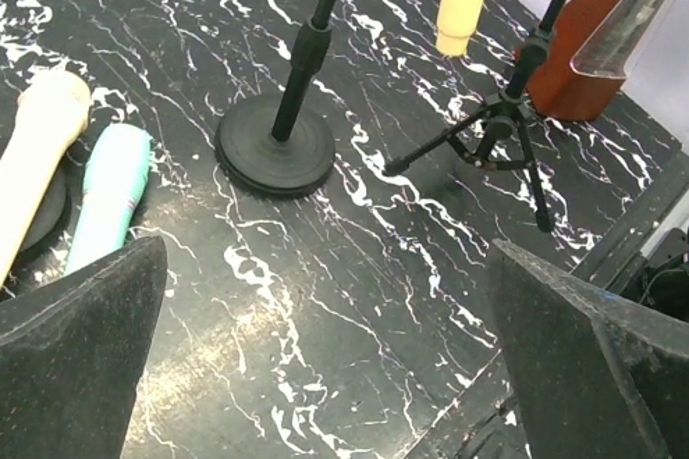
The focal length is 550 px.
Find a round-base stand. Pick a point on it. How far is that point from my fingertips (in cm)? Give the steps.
Where the fingertips would meet: pixel (325, 253), depth ≈ 14.9 cm
Round-base stand: pixel (273, 168), depth ≈ 46.9 cm
Ahead = object depth − fingertip depth = 46.9 − 14.9 = 32.0 cm
Right of the fingertips ≈ -4.8 cm
Down from the fingertips ≈ -3.3 cm
Straight-line distance = √(ahead² + right² + down²) = √(32.0² + (-4.8)² + (-3.3)²) = 32.5 cm
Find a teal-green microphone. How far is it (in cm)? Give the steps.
Pixel: (114, 181)
Edges: (83, 196), (134, 207)
Span in the image = √((134 − 83)² + (207 − 196)²) = 52 px
Actual span ≈ 3.5 cm
Depth = focal length × actual span ÷ span in the image = 550 × 3.5 ÷ 52 = 37.0 cm
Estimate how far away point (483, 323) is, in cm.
46.6
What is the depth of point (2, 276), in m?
0.342
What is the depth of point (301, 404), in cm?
38.6
